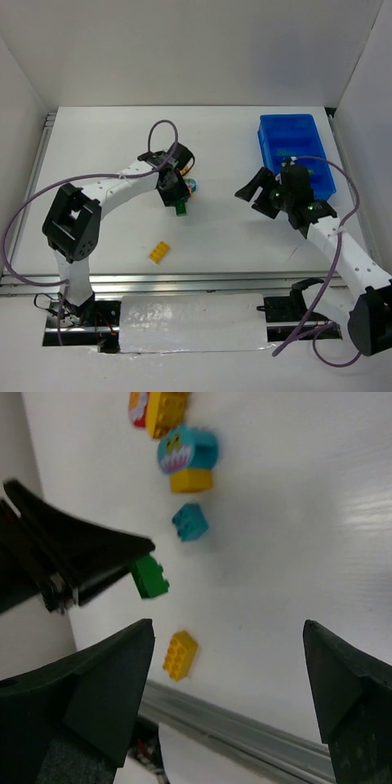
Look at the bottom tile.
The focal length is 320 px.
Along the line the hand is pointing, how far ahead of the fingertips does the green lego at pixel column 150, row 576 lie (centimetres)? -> 12.2 cm.
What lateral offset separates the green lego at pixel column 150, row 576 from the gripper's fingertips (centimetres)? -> Left by 8.1 cm.
